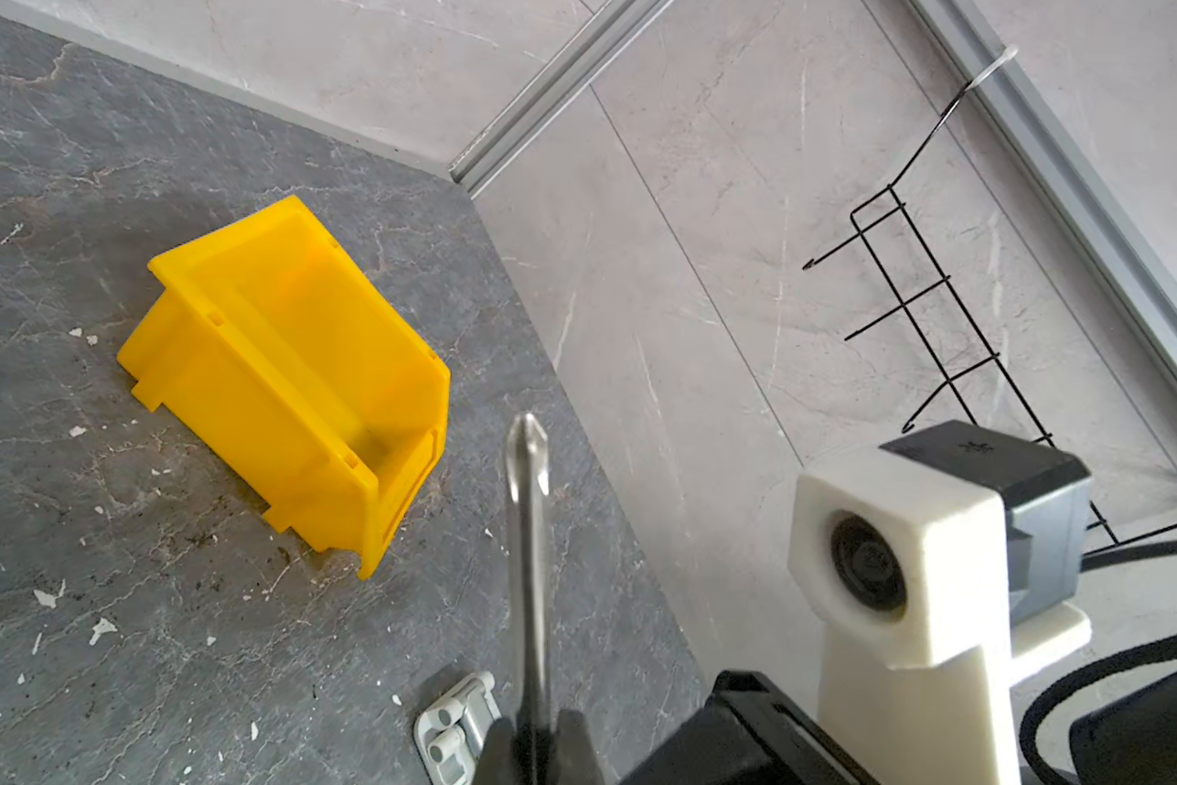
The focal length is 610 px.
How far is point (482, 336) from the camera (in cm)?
62.2
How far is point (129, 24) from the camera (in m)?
0.444
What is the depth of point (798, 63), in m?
0.610
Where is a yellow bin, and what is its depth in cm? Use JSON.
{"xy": [354, 411], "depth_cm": 43.4}
